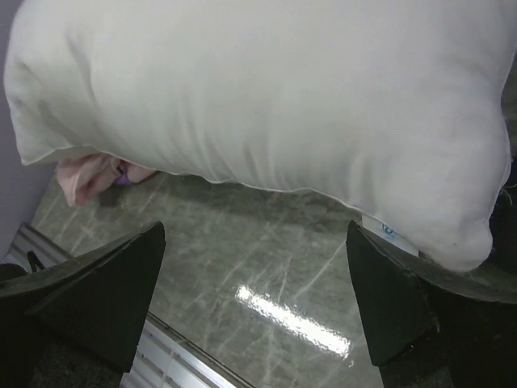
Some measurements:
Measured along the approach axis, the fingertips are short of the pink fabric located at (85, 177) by 0.246 m.
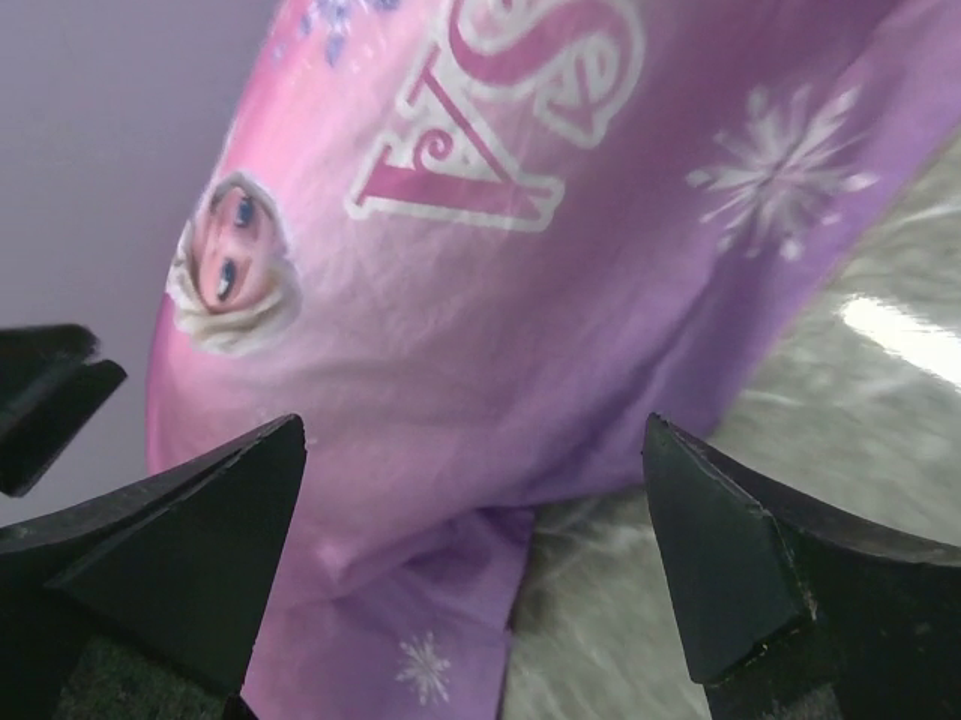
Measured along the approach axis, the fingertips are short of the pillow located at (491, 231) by 0.109 m.
